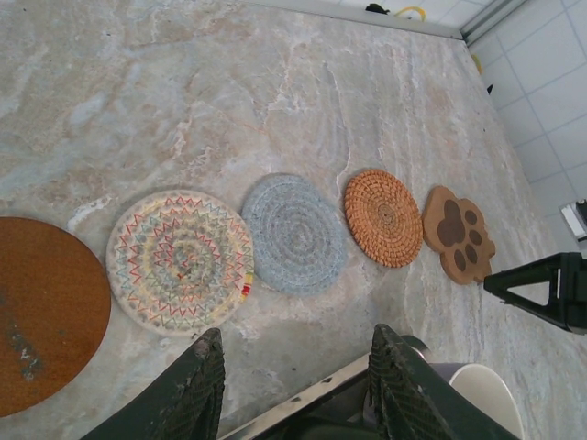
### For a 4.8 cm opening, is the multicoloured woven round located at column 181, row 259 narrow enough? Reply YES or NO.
NO

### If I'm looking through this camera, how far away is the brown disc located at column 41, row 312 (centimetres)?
20 cm

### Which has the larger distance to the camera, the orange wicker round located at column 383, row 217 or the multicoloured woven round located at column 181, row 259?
the orange wicker round

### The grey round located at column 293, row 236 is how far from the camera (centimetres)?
31 cm

